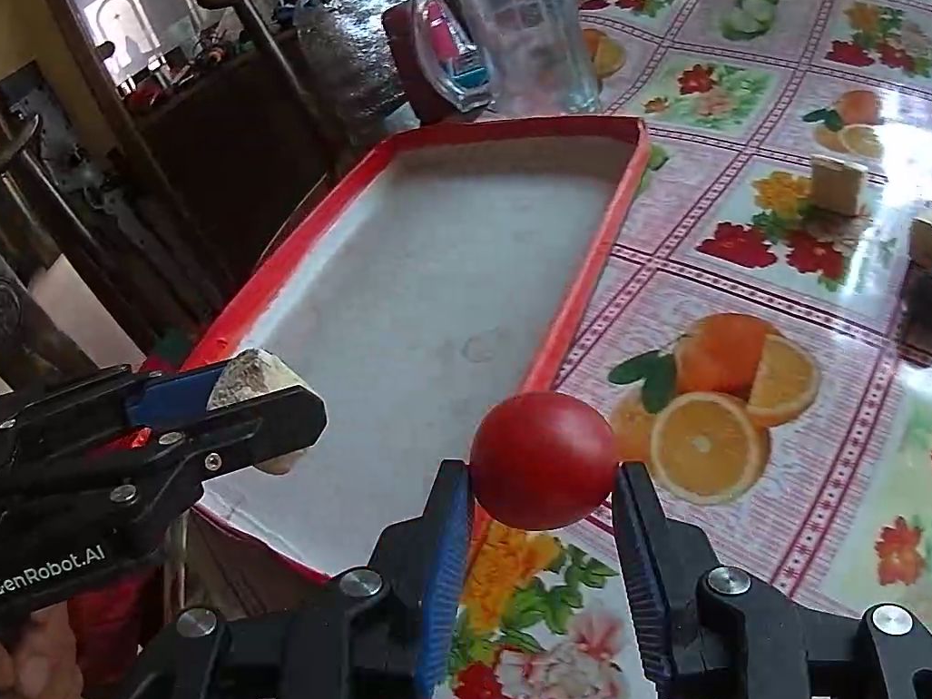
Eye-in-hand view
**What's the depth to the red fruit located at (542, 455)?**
Approx. 11.1 cm

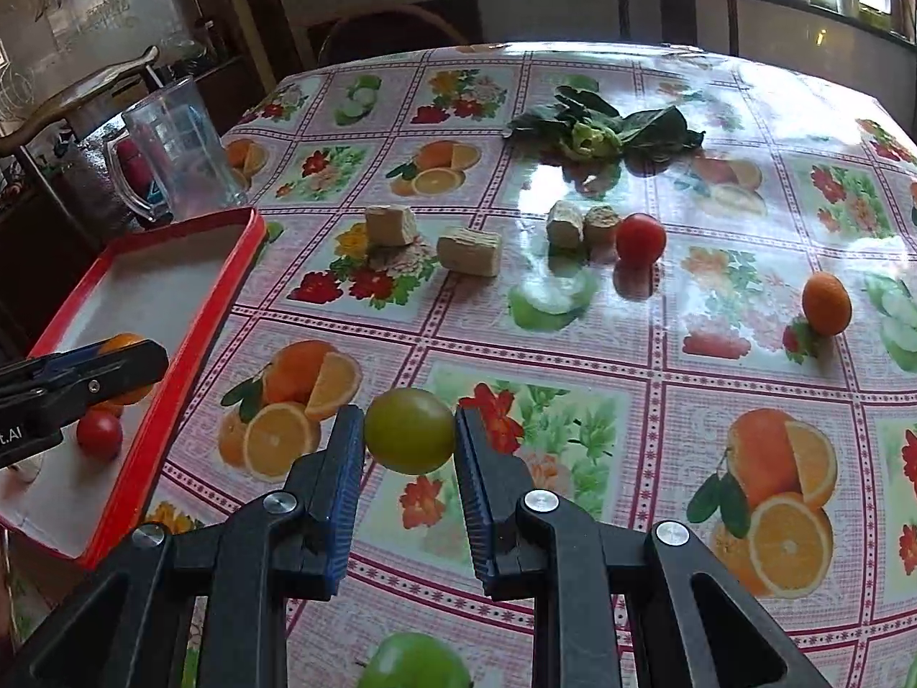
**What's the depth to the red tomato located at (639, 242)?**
Approx. 22.5 cm

